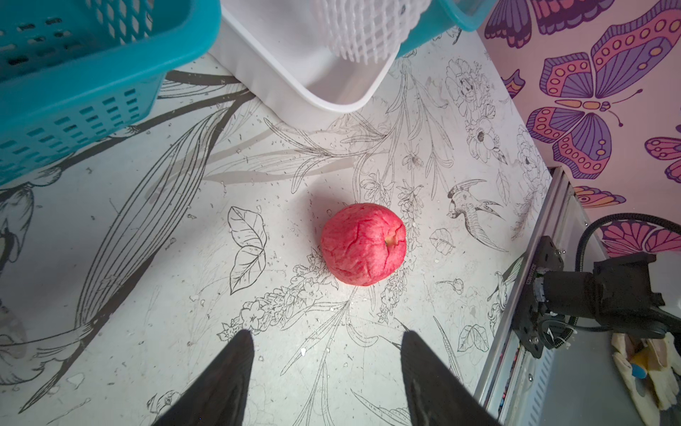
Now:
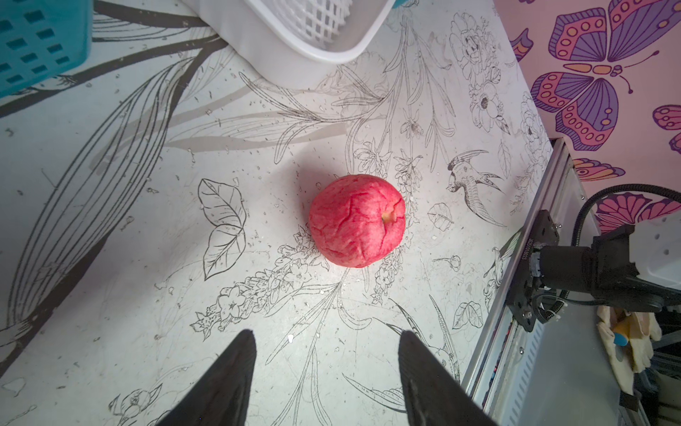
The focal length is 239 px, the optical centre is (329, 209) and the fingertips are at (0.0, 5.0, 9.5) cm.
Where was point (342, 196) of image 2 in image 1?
[350, 222]
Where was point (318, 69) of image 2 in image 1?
[329, 116]
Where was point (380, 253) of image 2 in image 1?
[383, 272]
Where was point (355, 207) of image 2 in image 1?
[361, 232]
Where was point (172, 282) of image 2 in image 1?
[203, 295]
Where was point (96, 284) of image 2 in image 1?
[144, 295]
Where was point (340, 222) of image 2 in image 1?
[349, 245]
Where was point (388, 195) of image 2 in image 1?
[390, 221]
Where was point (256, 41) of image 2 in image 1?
[280, 95]
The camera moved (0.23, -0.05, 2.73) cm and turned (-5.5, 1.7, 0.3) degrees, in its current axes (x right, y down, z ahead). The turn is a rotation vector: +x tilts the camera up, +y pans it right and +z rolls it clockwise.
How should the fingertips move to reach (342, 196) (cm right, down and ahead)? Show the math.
Same point in image 1: (350, 222)
Lens distortion: small
With the camera's turn undone = (350, 222) rotated by (5.5, -1.7, -0.3) degrees = (343, 199)
Disparity in y = 199 - 196 = 3 px, too small to triangulate
Depth ~ 16.5 cm
Right of the camera = (x - centre x) * depth / focal length = (342 - 329) * 16.5 / 239 = 0.9 cm
Down from the camera = (y - centre y) * depth / focal length = (196 - 209) * 16.5 / 239 = -0.9 cm
Offset = (right, down, depth) - fingertips = (0.9, -0.9, 16.5) - (0.0, 5.0, 9.5) = (0.9, -5.9, 7.0) cm
Between the fingers? no
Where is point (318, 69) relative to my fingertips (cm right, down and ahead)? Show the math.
Same point in image 1: (329, 116)
Lens distortion: small
With the camera's turn undone = (329, 116) rotated by (5.5, -1.7, -0.3) degrees = (321, 88)
Disparity in y = 88 - 69 = 19 px
Pixels from centre = 88 - 209 = -121 px
Depth = (focal length * move down - pixels from centre * move ahead) / disparity = (239 * (-0.05) - (-121) * 2.73) / 19 = (-11.95 - (-330.33)) / 19 = 318.38 / 19 = 16.8 cm
Right of the camera ~ -0.8 cm
Down from the camera ~ -9.3 cm
Offset = (right, down, depth) - fingertips = (-0.8, -9.3, 16.8) - (0.0, 5.0, 9.5) = (-0.8, -14.3, 7.3) cm
Between the fingers? no
